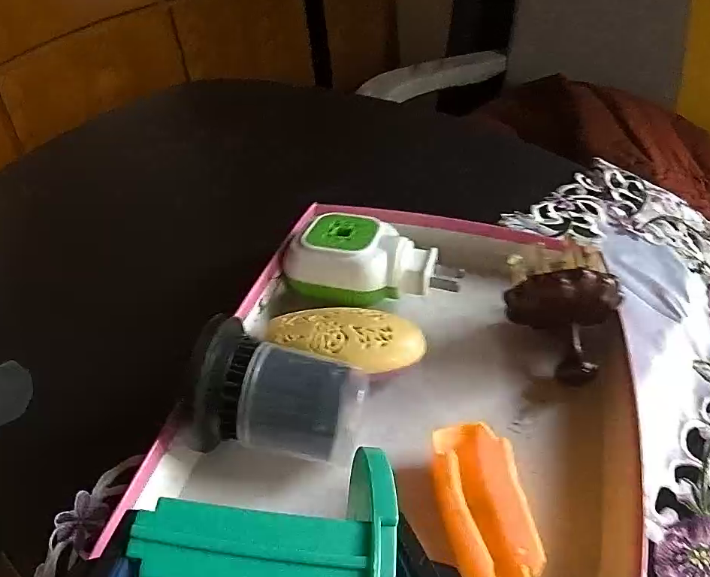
1. What is the distance between the camera and point (119, 142) (centimetres)?
53.7
2. Estimate the distance from the camera to point (92, 74). [centimetres]
72.4
3. what is the distance from camera to point (2, 290) minus the distance to point (10, 332)
[centimetres]
4.4
4. Checking: how far is point (88, 104) from my camera right now (centimetres)?
74.4
5. Answer this for the image: point (592, 438) closer to the camera than point (490, 235)? (yes/no)
yes
6. Distance, point (2, 290) to point (92, 74) (centimetres)?
62.2
7. What's the as-the-crow-flies distance from point (10, 332) to point (490, 235) (centimetres)?
33.3
